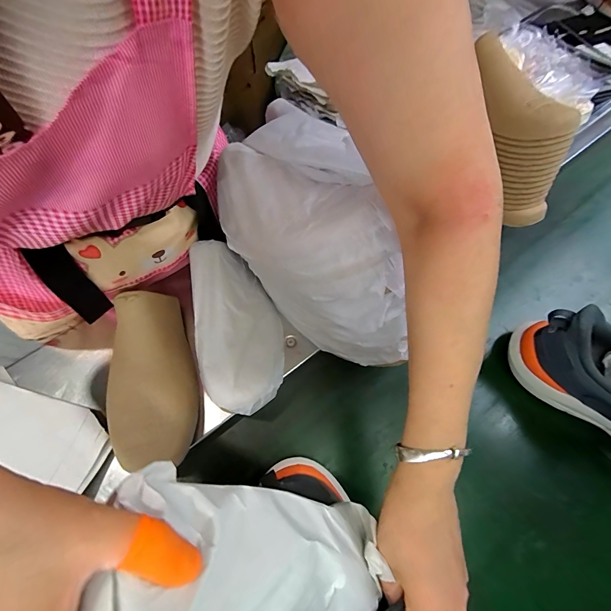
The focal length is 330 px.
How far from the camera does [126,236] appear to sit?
1.106 feet

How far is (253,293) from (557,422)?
1.493 feet

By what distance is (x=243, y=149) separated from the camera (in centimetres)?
35.5

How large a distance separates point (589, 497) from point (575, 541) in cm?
5.5

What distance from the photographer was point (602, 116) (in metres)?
0.621

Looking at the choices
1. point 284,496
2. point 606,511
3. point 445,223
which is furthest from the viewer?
point 606,511

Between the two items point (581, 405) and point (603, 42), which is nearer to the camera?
point (581, 405)

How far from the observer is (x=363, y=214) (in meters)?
0.287

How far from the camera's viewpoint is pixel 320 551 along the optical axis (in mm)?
227

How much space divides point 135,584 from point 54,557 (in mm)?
38

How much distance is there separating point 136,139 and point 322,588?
1.013ft

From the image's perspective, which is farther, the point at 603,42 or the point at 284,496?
the point at 603,42

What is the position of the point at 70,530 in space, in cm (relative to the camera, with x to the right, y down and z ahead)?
(-10.7, 10.2, 15.0)

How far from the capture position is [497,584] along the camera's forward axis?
38.2cm

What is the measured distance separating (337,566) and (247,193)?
33.4 cm

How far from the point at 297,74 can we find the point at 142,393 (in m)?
0.714

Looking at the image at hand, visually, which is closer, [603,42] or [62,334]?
[62,334]

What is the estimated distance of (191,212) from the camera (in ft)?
1.259

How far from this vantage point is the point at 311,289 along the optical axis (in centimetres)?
35.0

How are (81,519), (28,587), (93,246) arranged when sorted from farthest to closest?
(93,246), (81,519), (28,587)

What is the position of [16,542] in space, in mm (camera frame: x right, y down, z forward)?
(-122, 100, 140)

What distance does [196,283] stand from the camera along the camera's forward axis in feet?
1.346

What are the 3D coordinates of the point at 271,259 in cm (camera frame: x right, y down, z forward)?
(-3.7, -5.0, 36.1)
